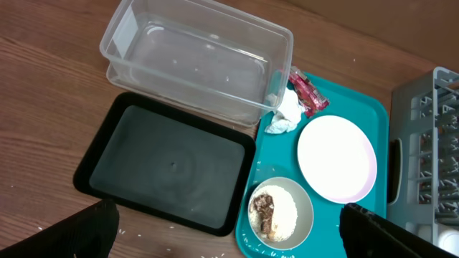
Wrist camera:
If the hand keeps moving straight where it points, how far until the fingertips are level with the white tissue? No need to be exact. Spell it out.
Thirty-six centimetres.

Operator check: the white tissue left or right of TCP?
Right.

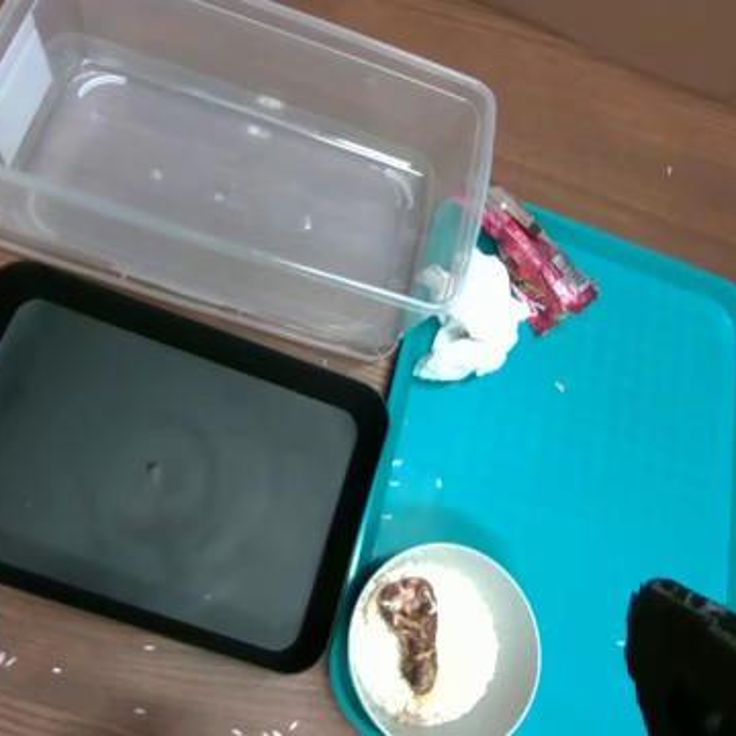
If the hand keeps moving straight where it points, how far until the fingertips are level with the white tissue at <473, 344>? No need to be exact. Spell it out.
Thirty-seven centimetres.

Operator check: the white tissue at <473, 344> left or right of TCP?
Right.

